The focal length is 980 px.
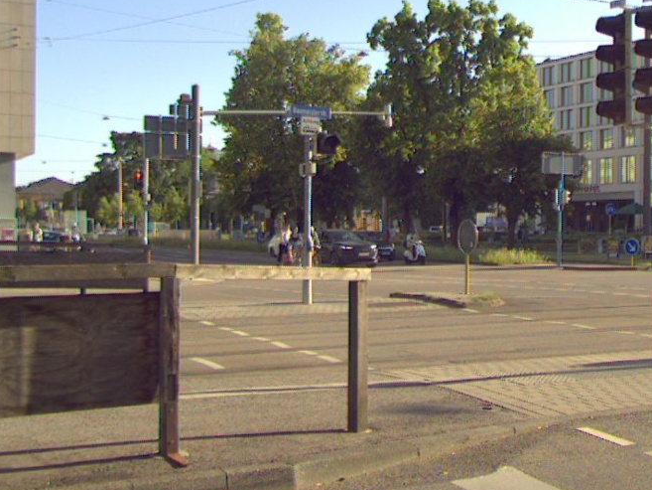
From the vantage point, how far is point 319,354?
10.6 m

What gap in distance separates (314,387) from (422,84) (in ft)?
201

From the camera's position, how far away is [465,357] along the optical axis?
9991mm

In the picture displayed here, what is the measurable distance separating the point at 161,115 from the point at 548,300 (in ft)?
64.4

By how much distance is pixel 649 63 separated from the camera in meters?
9.08

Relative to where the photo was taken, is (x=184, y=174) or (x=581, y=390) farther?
(x=184, y=174)

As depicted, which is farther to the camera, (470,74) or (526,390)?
(470,74)

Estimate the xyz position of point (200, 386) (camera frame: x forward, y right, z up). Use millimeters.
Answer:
(7956, -977, -1083)

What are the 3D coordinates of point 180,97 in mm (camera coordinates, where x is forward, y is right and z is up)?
(34095, -4916, 4870)

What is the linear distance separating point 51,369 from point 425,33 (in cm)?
6077

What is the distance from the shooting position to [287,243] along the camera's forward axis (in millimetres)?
40745

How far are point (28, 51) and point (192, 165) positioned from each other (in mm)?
9416

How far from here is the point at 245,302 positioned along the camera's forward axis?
16.9 metres

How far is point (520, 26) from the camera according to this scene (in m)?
64.7

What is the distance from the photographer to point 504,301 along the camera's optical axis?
1741cm

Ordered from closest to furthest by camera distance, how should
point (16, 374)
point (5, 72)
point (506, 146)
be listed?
point (16, 374), point (5, 72), point (506, 146)

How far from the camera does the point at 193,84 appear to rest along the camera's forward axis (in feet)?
111

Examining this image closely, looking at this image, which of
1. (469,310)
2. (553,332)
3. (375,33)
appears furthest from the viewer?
(375,33)

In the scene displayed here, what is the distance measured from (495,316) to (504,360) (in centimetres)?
518

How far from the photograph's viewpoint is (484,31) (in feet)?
215

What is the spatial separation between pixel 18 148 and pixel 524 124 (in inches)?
1106

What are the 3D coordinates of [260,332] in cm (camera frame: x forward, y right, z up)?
(1268, -81, -107)

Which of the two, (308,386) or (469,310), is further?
(469,310)
